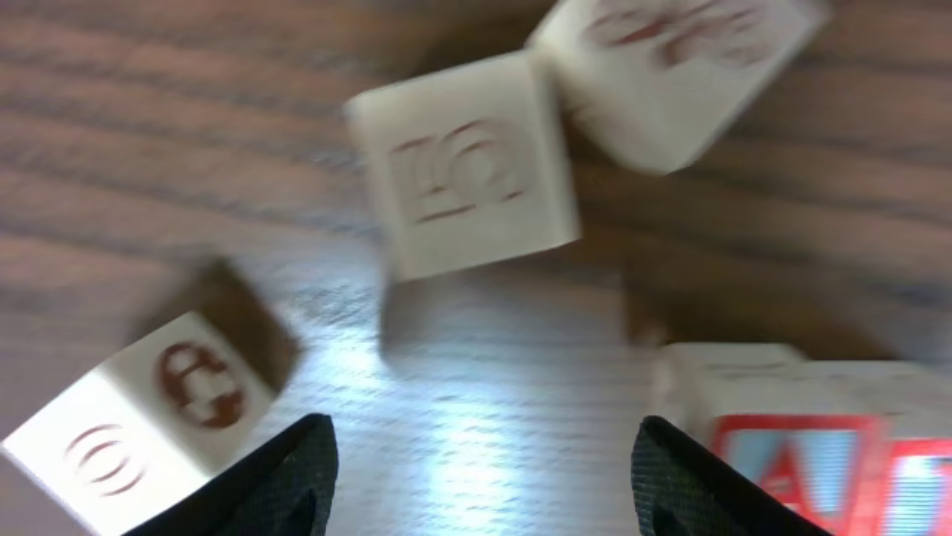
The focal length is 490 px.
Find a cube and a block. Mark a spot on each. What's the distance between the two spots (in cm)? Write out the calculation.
Cube: pixel (140, 432), depth ≈ 8.8 cm
Block: pixel (457, 134), depth ≈ 7.2 cm
Offset across the image ≈ 7.8 cm
Depth offset = 8.8 - 7.2 = 1.6 cm
Straight-line distance = √(offset across the image² + depth offset²) = √(7.8² + 1.6²) = 8.0 cm
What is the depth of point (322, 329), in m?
0.115
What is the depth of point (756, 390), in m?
0.093
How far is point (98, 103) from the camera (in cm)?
10.3
